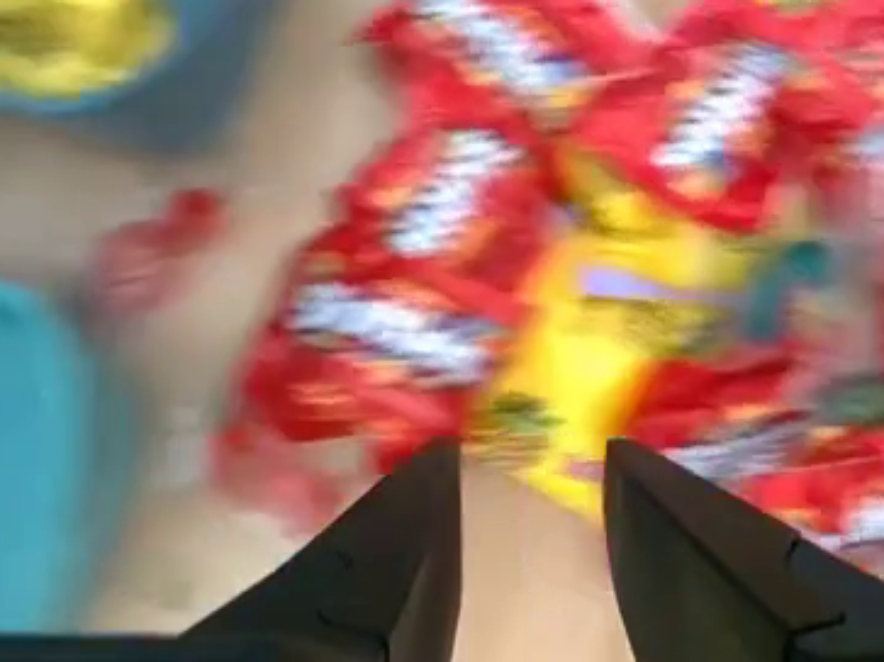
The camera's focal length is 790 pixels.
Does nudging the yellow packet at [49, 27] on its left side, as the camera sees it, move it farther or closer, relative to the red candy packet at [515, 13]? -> closer
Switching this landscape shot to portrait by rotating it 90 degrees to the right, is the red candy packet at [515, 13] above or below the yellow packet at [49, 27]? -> below
